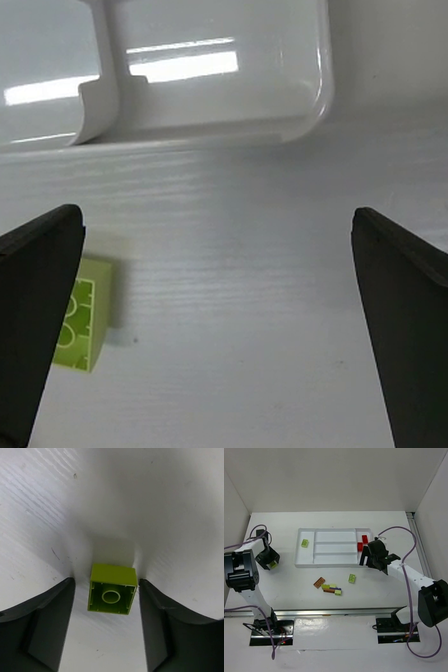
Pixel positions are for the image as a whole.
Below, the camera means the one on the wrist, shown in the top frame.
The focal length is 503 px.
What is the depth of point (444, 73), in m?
0.201
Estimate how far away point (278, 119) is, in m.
0.213
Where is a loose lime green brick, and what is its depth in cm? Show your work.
Position in the image: (82, 311)
Edges: (73, 369), (104, 260)
Apparent span = sqrt((104 - 73)**2 + (369 - 260)**2) = 113 px
True span ~ 5.2 cm
Depth = focal length * true span / apparent span = 503 * 5.2 / 113 = 23.1 cm
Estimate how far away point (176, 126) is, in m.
0.221
